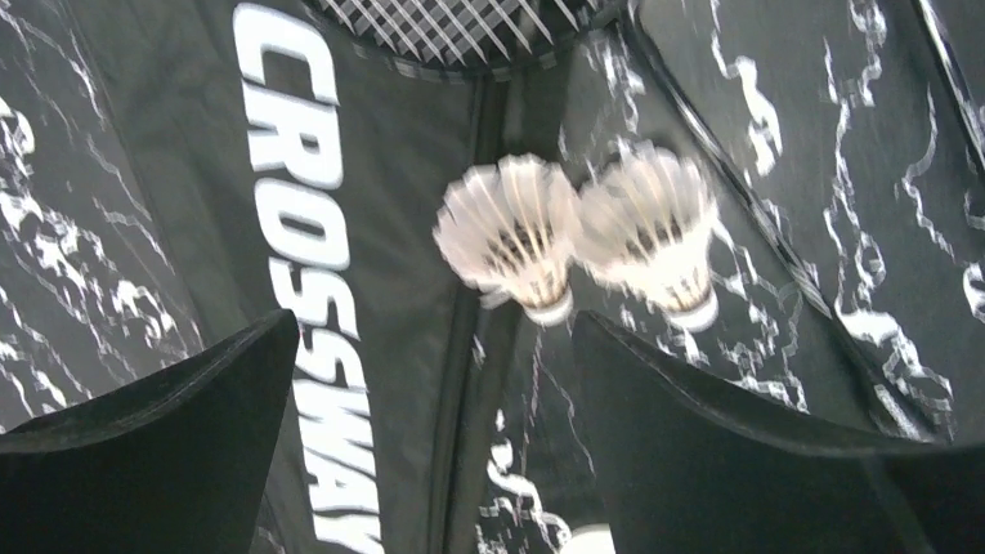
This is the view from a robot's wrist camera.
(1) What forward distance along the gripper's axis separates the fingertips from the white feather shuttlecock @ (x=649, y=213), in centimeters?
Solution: 9.9cm
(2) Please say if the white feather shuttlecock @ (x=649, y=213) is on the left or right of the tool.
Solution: Right
